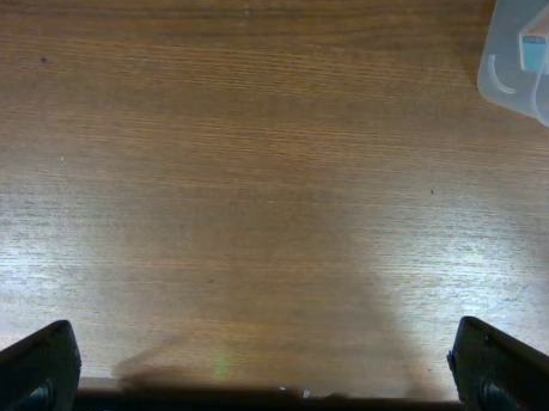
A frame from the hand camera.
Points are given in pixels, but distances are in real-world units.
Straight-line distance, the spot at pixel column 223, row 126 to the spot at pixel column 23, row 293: 22.0 centimeters.
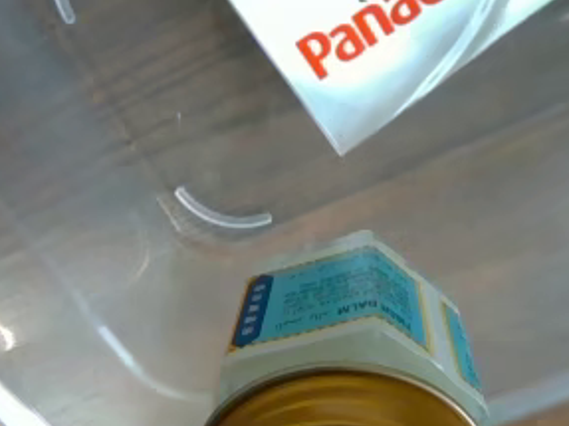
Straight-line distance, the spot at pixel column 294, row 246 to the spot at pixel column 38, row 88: 9.0 centimeters.
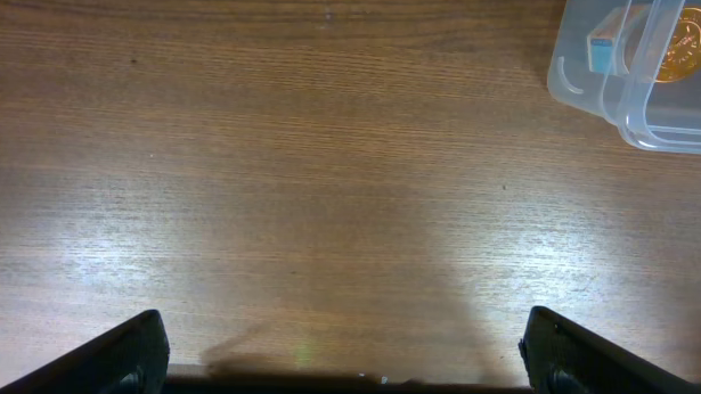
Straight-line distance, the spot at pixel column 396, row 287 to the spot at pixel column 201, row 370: 20.8 centimeters.
